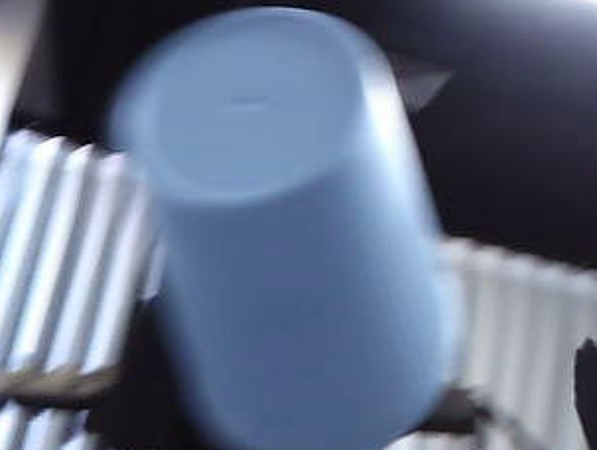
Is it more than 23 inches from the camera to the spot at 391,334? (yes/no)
no
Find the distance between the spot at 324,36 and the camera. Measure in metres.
0.225
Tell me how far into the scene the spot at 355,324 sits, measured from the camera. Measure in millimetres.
233
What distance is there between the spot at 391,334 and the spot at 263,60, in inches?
3.1
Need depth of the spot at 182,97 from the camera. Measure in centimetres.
22.9
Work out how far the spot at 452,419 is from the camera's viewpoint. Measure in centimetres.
36.2
